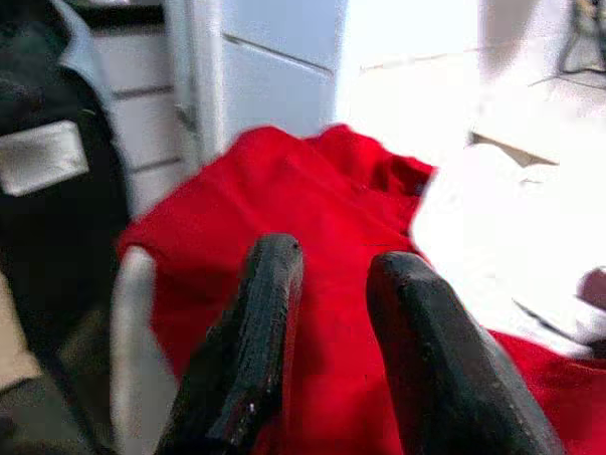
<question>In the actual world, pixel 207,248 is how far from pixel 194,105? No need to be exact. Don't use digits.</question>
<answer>Nine inches.</answer>
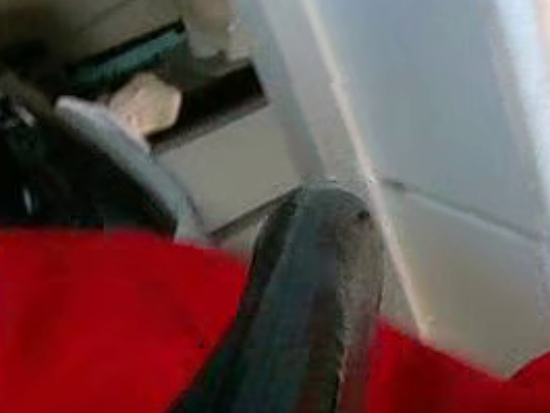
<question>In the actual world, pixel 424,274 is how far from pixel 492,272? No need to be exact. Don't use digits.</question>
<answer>Three inches.</answer>
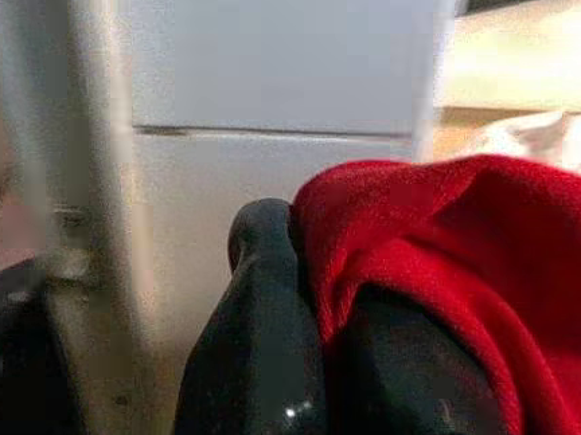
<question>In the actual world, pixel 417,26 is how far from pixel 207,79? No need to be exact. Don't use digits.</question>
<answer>Four inches.</answer>
